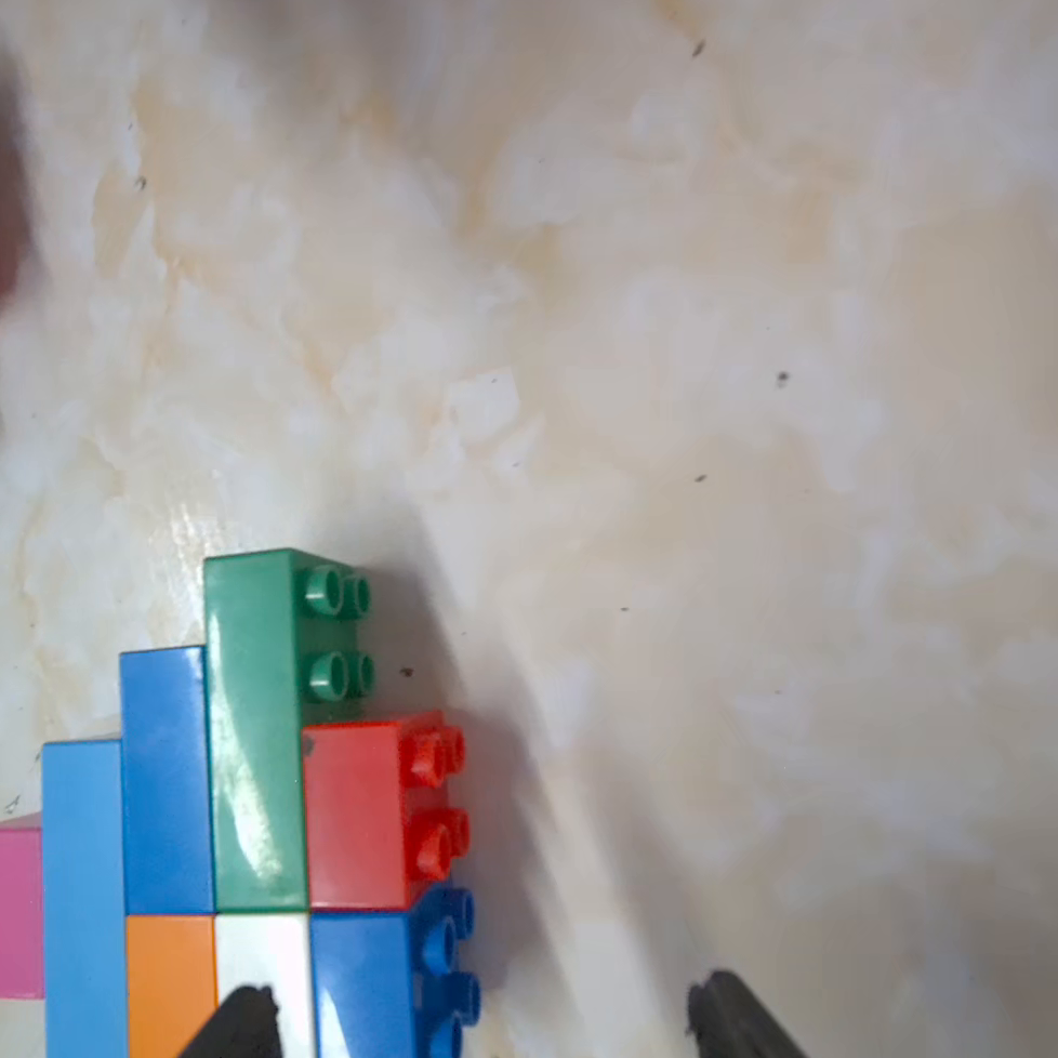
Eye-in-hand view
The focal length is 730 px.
Sliding the green brick seen at 290,676 straight sideways out of the frame, which way is the longer trip, right or left?
Right.
Suppose this picture is shown in a mirrored, selfie-style preview. Does the small red lego brick seen at 384,825 appear on the left or right side of the blue brick seen at 168,852?
Left.
Suppose this photo were printed on window glass so it reads correctly from indoors. Seen from indoors, is the small red lego brick seen at 384,825 to the left or right of the blue brick seen at 168,852?
Right.
